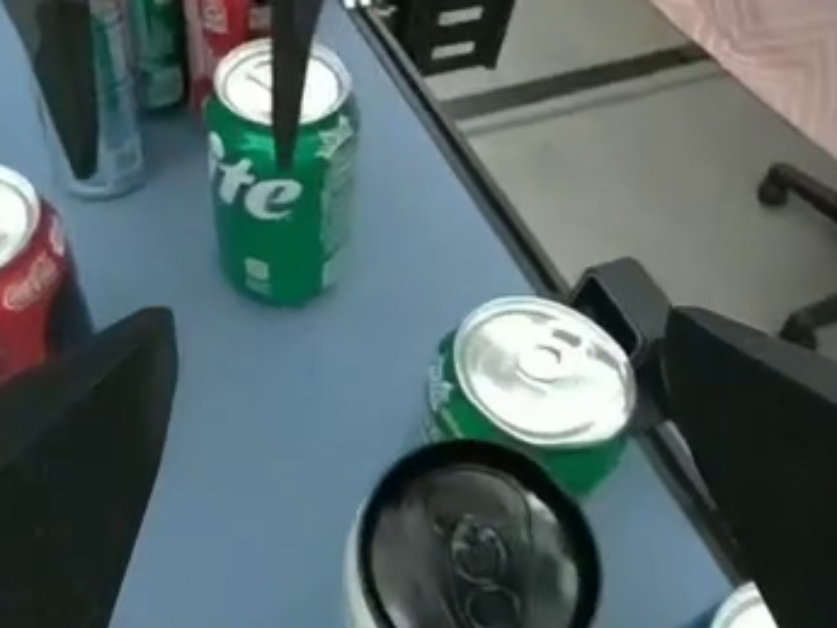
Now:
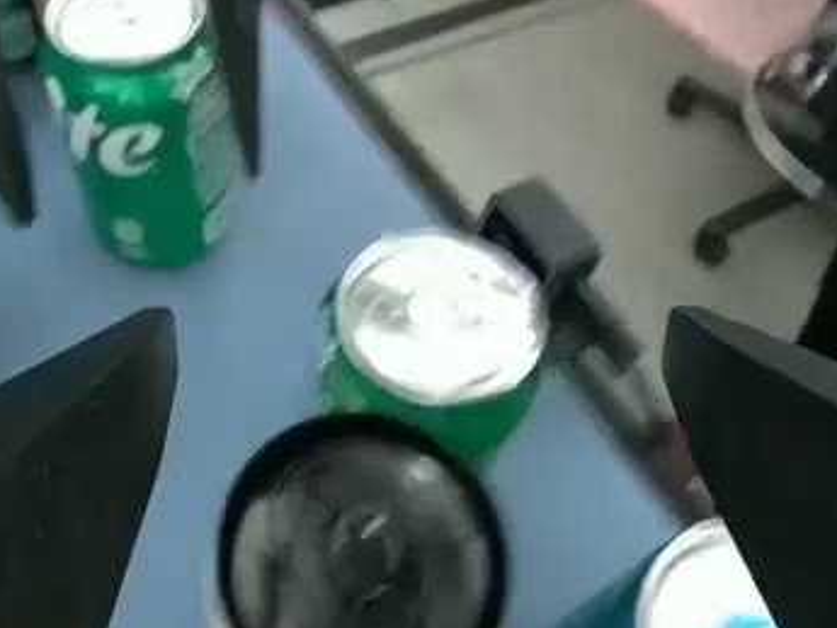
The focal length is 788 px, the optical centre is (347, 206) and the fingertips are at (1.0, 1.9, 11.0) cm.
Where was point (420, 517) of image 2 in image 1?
[524, 534]
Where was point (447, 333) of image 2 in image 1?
[549, 387]
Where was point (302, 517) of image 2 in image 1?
[423, 528]
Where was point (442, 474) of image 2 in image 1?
[542, 500]
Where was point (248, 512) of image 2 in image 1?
[382, 519]
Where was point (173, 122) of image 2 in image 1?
[313, 178]
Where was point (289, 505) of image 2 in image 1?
[415, 516]
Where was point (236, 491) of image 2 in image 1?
[374, 499]
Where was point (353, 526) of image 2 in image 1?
[466, 536]
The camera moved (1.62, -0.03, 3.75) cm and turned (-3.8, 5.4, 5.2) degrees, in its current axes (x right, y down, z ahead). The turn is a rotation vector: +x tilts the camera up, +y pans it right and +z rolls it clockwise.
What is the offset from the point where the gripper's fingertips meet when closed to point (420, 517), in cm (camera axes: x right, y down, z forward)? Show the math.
In image 1: (524, 534)
Lens distortion: small
Corrected for the turn = (524, 534) rotated by (3.8, -5.4, -5.2) degrees = (469, 456)
Parallax in y = 456 − 517 = -61 px
Pixels from centre = 456 − 206 = 250 px
Depth = (focal length × move down − pixels from centre × move ahead) / parallax = (788 × (-0.03) − 250 × 3.75) / (-61) = (-23.64 − 937.5) / (-61) = -961.14 / (-61) = 15.8 cm
Right of the camera = (x − centre x) × depth / focal length = (420 − 347) × 15.8 / 788 = 1.5 cm
Down from the camera = (y − centre y) × depth / focal length = (517 − 206) × 15.8 / 788 = 6.2 cm
From the fingertips = (right, down, depth) − fingertips = (1.5, 6.2, 15.8) − (1.0, 1.9, 11.0) = (0.5, 4.3, 4.8) cm
Is that point where the fingertips would close? no
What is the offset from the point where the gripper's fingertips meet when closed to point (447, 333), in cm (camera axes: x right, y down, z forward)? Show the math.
In image 1: (549, 387)
Lens distortion: small
Corrected for the turn = (549, 387) rotated by (3.8, -5.4, -5.2) degrees = (482, 315)
Parallax in x = 482 − 447 = 35 px
Pixels from centre = 482 − 347 = 135 px
Depth = (focal length × move right − pixels from centre × move ahead) / parallax = (788 × 1.62 − 135 × 3.75) / 35 = (1276.56 − 506.25) / 35 = 770.31 / 35 = 22.0 cm
Right of the camera = (x − centre x) × depth / focal length = (447 − 347) × 22.0 / 788 = 2.8 cm
Down from the camera = (y − centre y) × depth / focal length = (333 − 206) × 22.0 / 788 = 3.5 cm
From the fingertips = (right, down, depth) − fingertips = (2.8, 3.5, 22.0) − (1.0, 1.9, 11.0) = (1.8, 1.6, 11.0) cm
Is that point where the fingertips would close? no
